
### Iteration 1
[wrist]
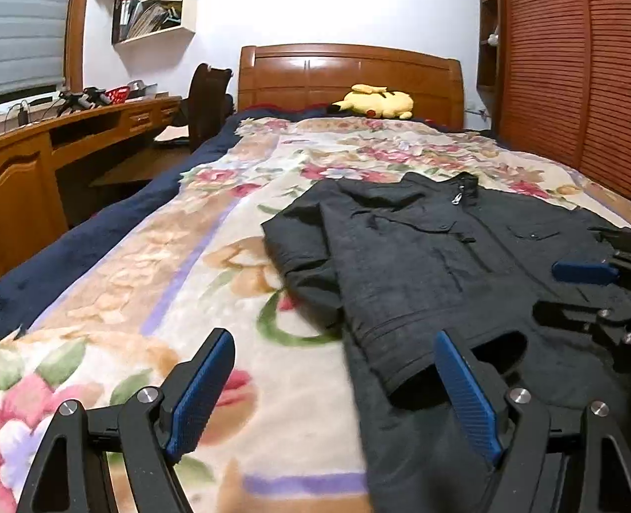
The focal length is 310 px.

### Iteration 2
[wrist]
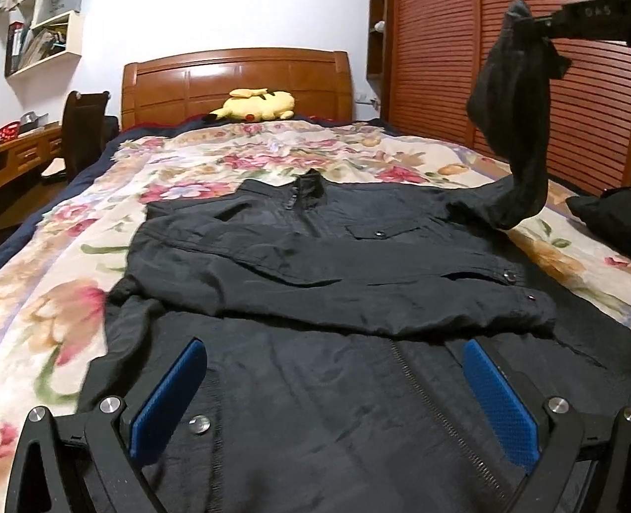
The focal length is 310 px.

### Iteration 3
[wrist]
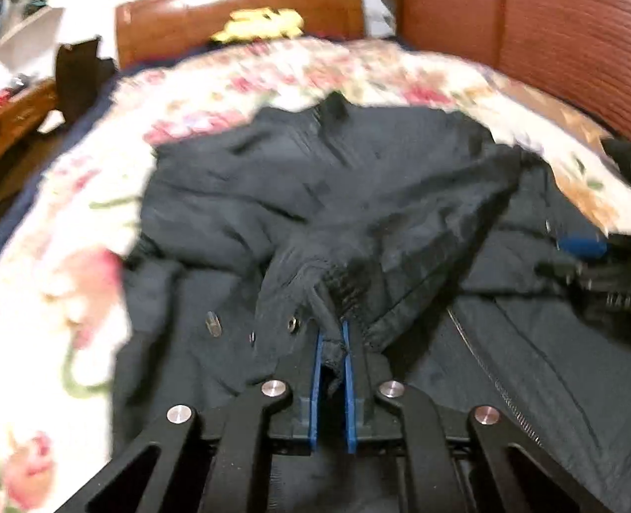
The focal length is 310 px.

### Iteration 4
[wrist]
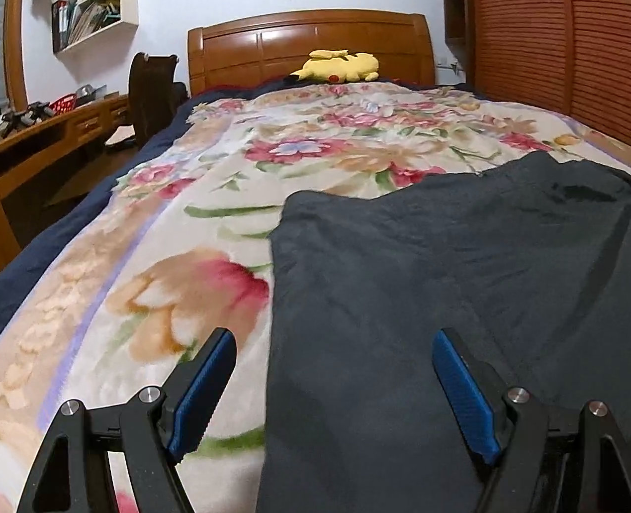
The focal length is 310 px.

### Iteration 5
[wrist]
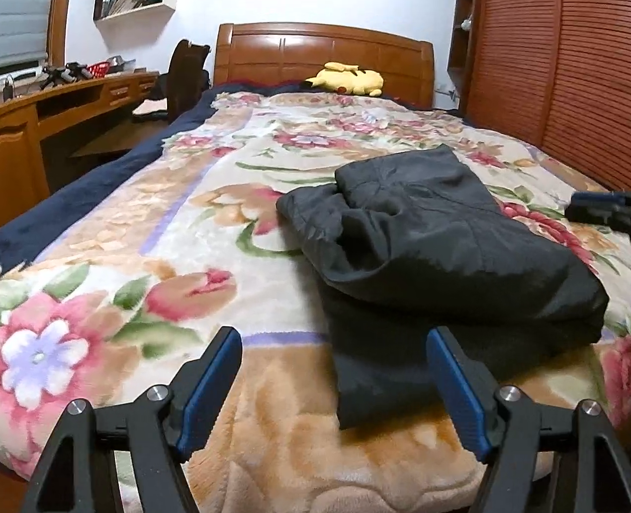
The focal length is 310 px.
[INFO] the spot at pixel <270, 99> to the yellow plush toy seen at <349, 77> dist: 528 millimetres
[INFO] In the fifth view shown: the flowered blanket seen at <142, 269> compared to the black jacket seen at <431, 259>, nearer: the black jacket
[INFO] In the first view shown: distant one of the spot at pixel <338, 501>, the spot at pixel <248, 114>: the spot at pixel <248, 114>
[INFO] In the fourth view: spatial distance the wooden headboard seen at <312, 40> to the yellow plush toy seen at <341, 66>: 285 millimetres
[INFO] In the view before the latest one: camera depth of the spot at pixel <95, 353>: 190 millimetres
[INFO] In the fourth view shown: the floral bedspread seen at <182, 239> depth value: 322 millimetres
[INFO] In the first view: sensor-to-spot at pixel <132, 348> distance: 230 millimetres
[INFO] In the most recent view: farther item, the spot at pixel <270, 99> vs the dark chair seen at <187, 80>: the spot at pixel <270, 99>
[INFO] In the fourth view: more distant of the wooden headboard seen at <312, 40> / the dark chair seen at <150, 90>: the wooden headboard
